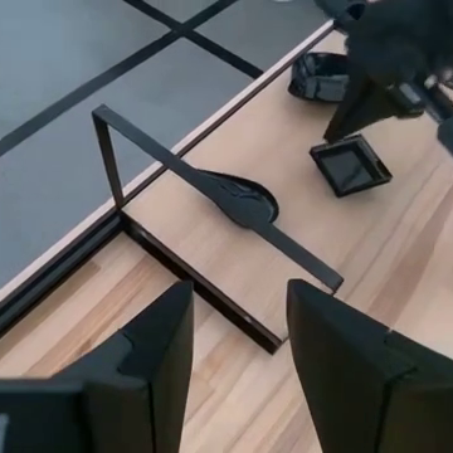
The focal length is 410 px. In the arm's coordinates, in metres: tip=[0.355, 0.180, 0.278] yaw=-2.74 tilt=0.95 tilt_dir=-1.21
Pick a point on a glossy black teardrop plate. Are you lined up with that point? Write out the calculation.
Glossy black teardrop plate: at (246, 189)
Going straight down, the gripper lands at: (204, 444)
Gap right in the image ≈ 0.038 m
Gap up in the image ≈ 0.215 m
Image right, in the arm's axes = (cos(yaw), sin(yaw)) = (cos(-2.74), sin(-2.74)) = (-0.920, -0.391)
Image up, in the arm's axes = (-sin(yaw), cos(yaw)) = (0.391, -0.920)
Move = gap right × image right + gap up × image up = 0.038 × (-0.920, -0.391) + 0.215 × (0.391, -0.920) = (0.049, -0.213) m
New position = tip + move = (0.355, 0.180) + (0.049, -0.213) = (0.404, -0.033) m
Distance to move = √(0.049² + (-0.213)²) = 0.219 m
Lined up (within 0.02 m)? 0.219 ≥ 0.02, so no
